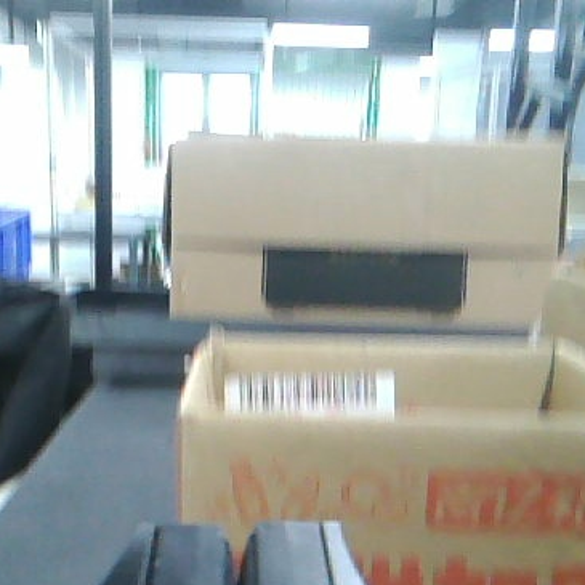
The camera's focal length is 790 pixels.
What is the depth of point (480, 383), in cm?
37.0
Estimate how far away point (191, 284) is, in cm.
100.4
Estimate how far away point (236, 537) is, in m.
0.277
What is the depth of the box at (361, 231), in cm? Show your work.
Physical span ≈ 48.2 cm
Edges: (170, 230), (559, 234)
Apparent span = √((559 - 170)² + (234 - 230)²) = 389 px
Distance = focal length × physical span / apparent span = 790 × 48.2 / 389 = 97.9 cm
